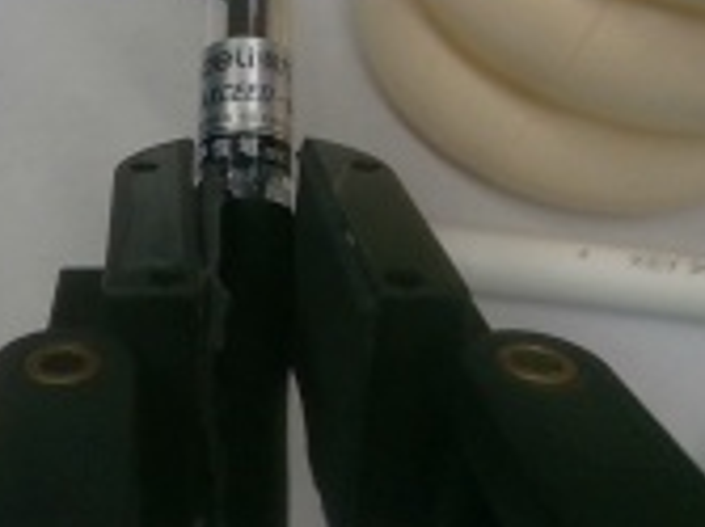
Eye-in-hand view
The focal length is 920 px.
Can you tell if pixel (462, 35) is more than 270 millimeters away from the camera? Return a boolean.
False
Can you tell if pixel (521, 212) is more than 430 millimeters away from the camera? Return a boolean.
False
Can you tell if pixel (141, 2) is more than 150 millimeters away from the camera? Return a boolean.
True
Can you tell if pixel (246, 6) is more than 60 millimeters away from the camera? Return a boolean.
True
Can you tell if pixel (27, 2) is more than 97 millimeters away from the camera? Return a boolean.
True
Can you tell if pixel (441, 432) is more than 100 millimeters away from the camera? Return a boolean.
False
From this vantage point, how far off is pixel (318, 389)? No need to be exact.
89 millimeters
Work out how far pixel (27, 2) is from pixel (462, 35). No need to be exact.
107 millimeters
